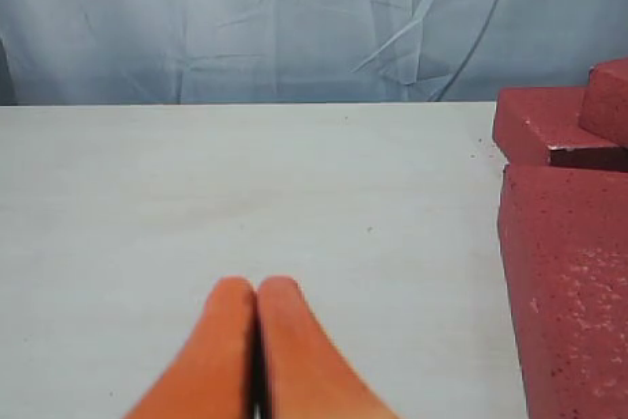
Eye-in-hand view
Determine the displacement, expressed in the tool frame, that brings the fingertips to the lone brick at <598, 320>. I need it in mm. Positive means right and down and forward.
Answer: 167, 119, 176
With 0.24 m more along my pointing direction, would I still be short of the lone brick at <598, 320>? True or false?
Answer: false
